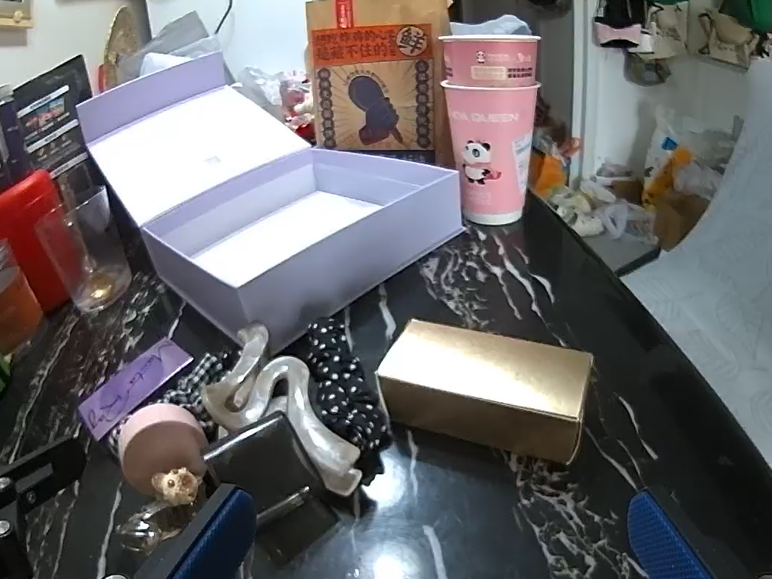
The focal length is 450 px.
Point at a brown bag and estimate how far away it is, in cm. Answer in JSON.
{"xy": [376, 52], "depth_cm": 38.6}
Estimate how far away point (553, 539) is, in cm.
18.3
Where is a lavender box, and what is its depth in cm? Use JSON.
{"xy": [269, 228], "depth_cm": 43.4}
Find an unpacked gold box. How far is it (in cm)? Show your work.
Pixel: (510, 395)
Endpoints: (380, 365), (583, 410)
Size in pixels = √((583 − 380)² + (410 − 365)²) = 208 px
Real size ≈ 9.8 cm
Distance = focal length × real size / size in pixels = 450 × 9.8 / 208 = 21.2 cm
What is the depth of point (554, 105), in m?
1.982
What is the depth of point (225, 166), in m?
0.420
